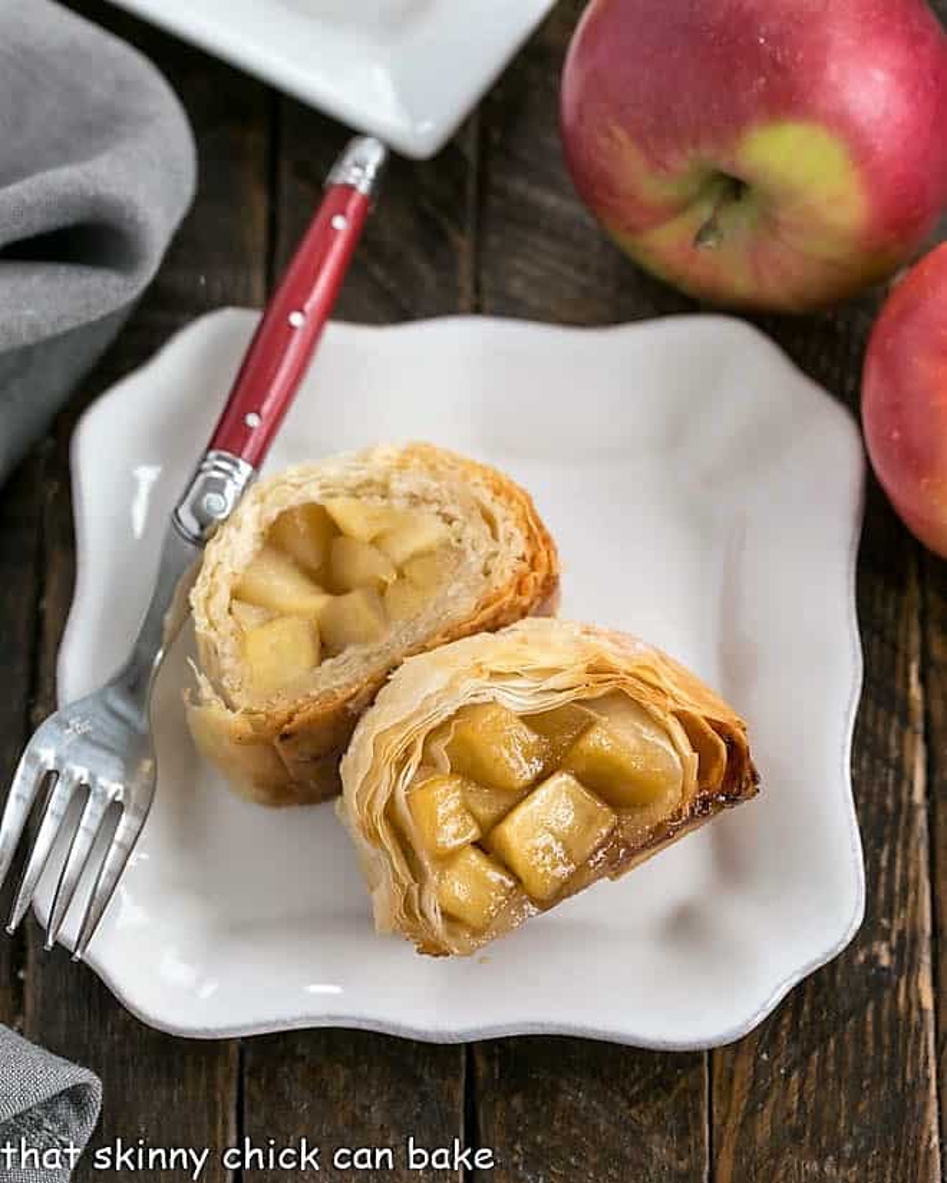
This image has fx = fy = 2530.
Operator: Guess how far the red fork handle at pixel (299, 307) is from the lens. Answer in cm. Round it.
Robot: I'd estimate 61 cm.
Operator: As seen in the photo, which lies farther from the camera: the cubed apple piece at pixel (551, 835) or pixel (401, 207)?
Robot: Probably pixel (401, 207).
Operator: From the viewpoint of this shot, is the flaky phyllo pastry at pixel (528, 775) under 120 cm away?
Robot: yes
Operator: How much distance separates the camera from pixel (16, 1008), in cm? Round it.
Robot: It's about 59 cm away.
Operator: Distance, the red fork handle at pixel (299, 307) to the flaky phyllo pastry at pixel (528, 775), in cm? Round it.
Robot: Roughly 14 cm.
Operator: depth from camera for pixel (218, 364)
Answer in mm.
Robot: About 631 mm.
